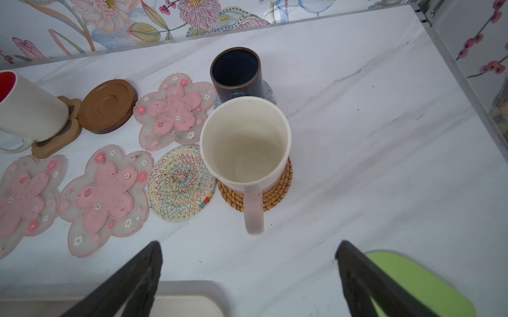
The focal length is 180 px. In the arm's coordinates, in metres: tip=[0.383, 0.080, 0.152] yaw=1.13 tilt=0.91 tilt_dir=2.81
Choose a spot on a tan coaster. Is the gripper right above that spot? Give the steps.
Tan coaster: pixel (274, 197)
Going straight down, the gripper lands at: (260, 243)
Gap right in the picture ~ 0.021 m
Gap up in the picture ~ 0.052 m
Picture right, in the arm's axes = (cos(yaw), sin(yaw)) = (cos(1.13), sin(1.13)) = (0.427, 0.904)
Picture up, in the arm's axes = (-sin(yaw), cos(yaw)) = (-0.904, 0.427)
Move = gap right * picture right + gap up * picture up = 0.021 * (0.427, 0.904) + 0.052 * (-0.904, 0.427) = (-0.038, 0.041) m
Goal = tip + move = (0.383, 0.080) + (-0.038, 0.041) = (0.345, 0.121) m
Length of the move = sqrt((-0.038)**2 + 0.041**2) = 0.056 m
Lined up (within 0.02 m)? 0.056 >= 0.02, so no
